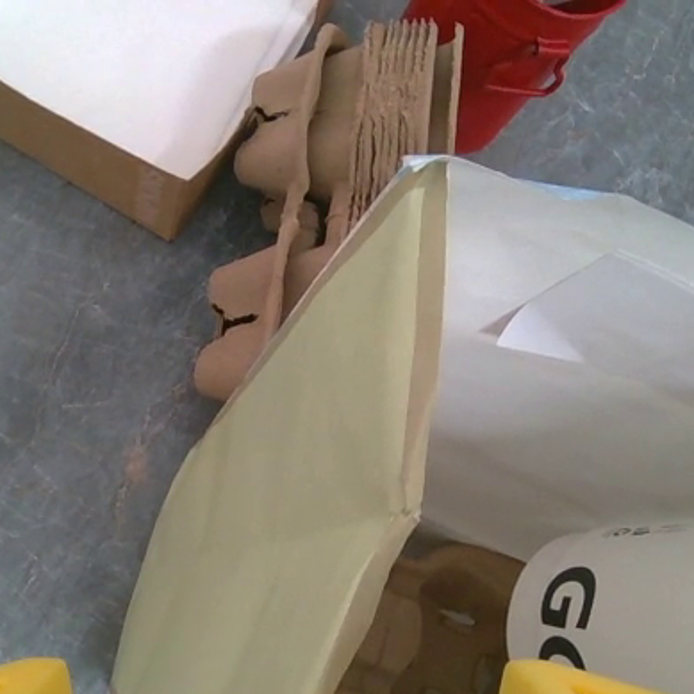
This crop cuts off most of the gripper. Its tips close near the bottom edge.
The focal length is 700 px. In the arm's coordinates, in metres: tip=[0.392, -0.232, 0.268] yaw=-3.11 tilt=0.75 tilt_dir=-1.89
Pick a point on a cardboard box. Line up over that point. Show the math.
Cardboard box: at (159, 197)
Spot straight below the gripper: (283, 689)
Error right in the picture: about 0.003 m
Error up in the picture: about 0.205 m
Picture right, in the arm's axes = (cos(yaw), sin(yaw)) = (cos(-3.11), sin(-3.11)) = (-1.000, -0.032)
Picture up, in the arm's axes = (-sin(yaw), cos(yaw)) = (0.032, -1.000)
Move = error right * picture right + error up * picture up = 0.003 * (-1.000, -0.032) + 0.205 * (0.032, -1.000) = (0.004, -0.205) m
Target = tip + move = (0.392, -0.232) + (0.004, -0.205) = (0.396, -0.437) m
Length of the move = sqrt(0.004^2 + (-0.205)^2) = 0.205 m
Lined up before moving (within 0.02 m)? 0.205 >= 0.02, so no
